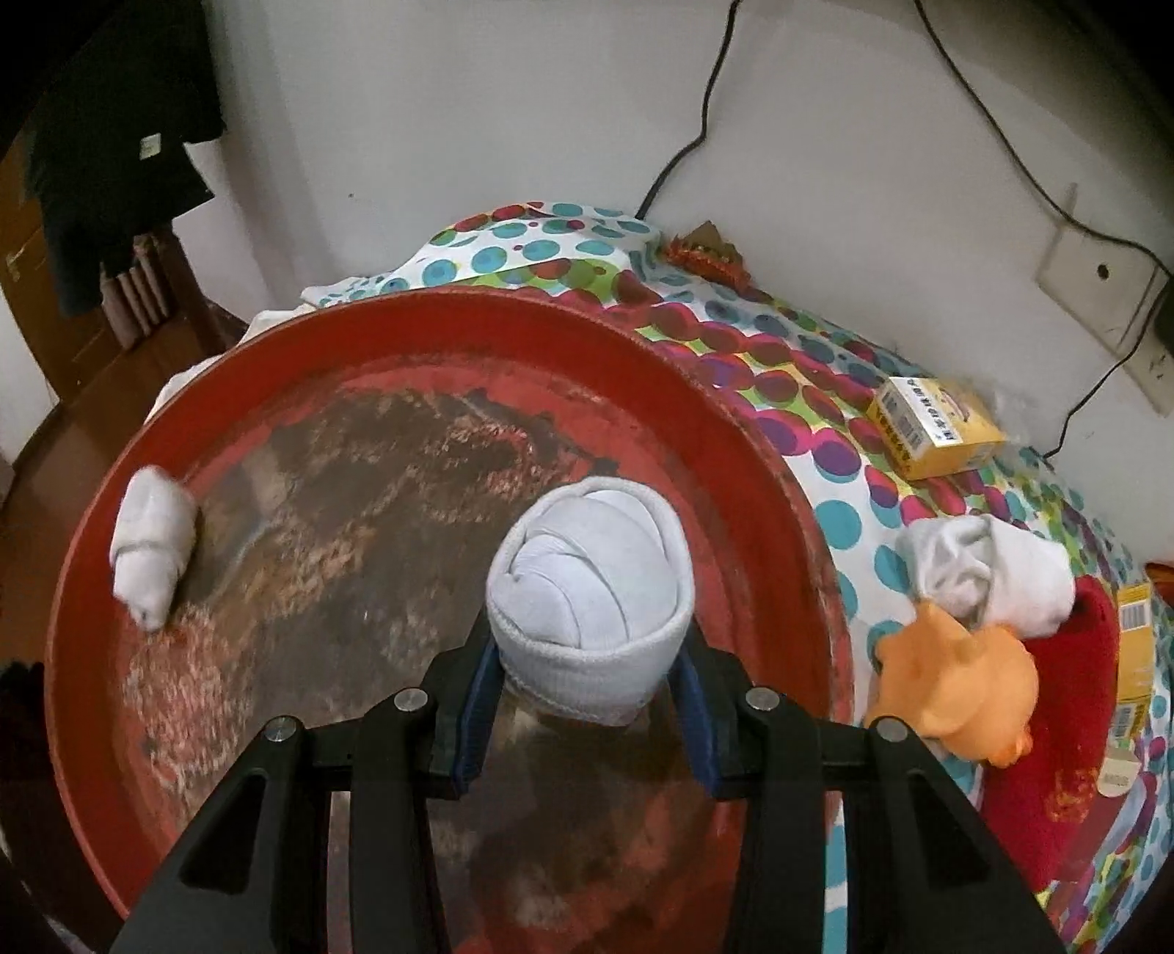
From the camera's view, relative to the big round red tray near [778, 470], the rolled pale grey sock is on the left.
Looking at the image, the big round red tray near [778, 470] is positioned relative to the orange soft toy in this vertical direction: up.
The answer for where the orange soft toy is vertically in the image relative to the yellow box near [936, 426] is down.
